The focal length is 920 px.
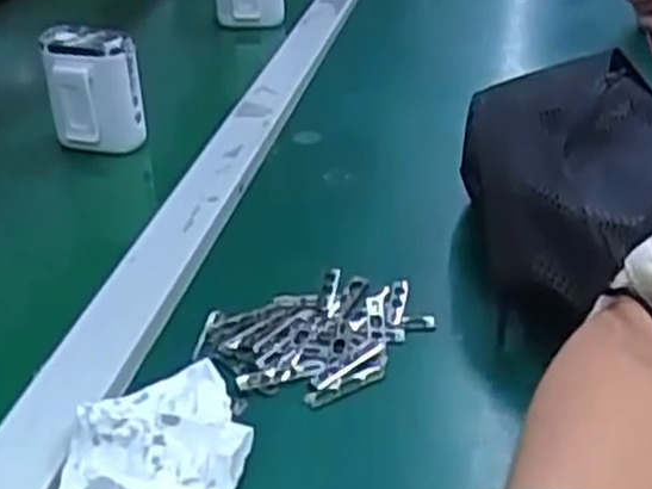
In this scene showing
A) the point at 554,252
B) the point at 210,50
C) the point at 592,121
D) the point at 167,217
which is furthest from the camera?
the point at 210,50

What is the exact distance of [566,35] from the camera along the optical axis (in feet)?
3.075

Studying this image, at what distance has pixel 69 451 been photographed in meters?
0.392

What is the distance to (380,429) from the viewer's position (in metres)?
0.418

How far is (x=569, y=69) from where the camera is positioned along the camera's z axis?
57.2 centimetres

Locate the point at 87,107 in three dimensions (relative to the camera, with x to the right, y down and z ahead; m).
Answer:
(-0.173, -0.099, 0.668)

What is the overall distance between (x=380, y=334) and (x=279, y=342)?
52mm

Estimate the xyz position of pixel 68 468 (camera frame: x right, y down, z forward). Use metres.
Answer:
(-0.107, 0.093, 0.383)

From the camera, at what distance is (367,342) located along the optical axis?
462mm

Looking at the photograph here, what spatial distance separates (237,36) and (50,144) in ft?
0.941

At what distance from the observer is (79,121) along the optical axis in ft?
2.213

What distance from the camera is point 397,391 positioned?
0.438 metres

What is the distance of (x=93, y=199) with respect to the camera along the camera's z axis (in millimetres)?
667

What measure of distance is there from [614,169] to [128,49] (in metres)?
0.350

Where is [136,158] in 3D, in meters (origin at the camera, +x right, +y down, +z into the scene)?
(-0.144, -0.065, 0.698)

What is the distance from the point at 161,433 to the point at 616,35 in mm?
706

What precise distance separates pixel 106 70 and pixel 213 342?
27.5 cm

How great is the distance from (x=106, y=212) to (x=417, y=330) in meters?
0.284

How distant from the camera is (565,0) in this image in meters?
1.008

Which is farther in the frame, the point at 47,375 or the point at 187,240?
the point at 187,240

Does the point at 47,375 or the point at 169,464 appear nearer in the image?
the point at 169,464

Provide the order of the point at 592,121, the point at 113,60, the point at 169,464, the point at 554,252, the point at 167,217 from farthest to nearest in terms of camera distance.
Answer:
the point at 113,60 → the point at 167,217 → the point at 592,121 → the point at 554,252 → the point at 169,464
